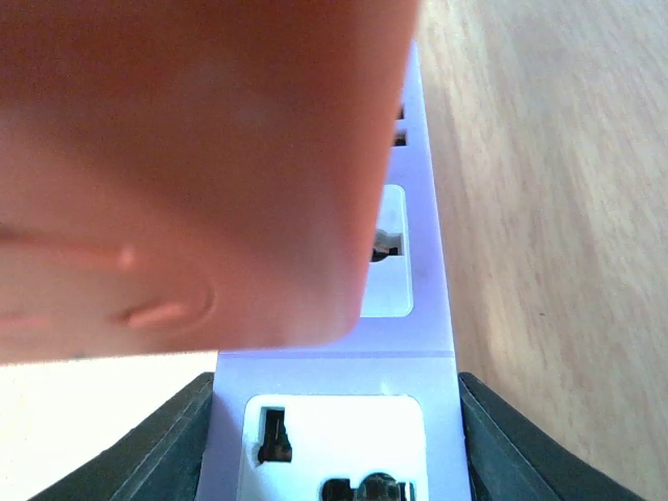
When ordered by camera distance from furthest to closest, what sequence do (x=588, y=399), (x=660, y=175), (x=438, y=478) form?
(x=660, y=175)
(x=588, y=399)
(x=438, y=478)

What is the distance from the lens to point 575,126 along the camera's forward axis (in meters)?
0.142

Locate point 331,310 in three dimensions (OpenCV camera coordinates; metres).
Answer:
(0.000, 0.011, 0.075)

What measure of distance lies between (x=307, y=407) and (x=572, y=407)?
0.070 metres

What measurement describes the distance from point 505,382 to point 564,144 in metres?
0.085

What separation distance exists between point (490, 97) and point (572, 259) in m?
0.069

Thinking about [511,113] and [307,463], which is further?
[511,113]

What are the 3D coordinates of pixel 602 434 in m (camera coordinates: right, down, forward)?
(0.066, 0.046, 0.099)

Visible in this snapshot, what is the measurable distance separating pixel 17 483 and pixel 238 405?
0.077 meters

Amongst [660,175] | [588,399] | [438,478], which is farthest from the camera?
[660,175]

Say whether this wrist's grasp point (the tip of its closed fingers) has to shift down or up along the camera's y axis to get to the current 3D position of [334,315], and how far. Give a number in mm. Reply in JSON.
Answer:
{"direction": "up", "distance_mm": 21}

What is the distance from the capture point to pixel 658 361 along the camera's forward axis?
0.344 ft

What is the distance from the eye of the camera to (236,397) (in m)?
0.080

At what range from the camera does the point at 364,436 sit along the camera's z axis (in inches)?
3.00

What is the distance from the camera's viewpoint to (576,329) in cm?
11.1

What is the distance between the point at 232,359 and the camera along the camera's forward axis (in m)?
0.083

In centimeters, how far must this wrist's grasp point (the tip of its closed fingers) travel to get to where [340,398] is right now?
1.7

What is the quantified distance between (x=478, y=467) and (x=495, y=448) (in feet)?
0.034

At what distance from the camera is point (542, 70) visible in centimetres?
15.6

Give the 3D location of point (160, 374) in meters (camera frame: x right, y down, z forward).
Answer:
(-0.049, 0.036, 0.117)

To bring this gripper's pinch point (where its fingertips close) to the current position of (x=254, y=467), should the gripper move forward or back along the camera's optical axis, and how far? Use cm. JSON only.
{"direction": "back", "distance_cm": 2.0}

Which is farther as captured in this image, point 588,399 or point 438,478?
point 588,399

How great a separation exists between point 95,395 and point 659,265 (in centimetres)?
16.5

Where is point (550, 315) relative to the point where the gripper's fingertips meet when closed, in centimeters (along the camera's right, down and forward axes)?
(6.0, -1.5, 1.8)

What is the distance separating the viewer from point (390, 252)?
0.096 m

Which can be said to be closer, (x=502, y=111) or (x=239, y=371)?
(x=239, y=371)

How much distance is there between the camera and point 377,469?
0.074 metres
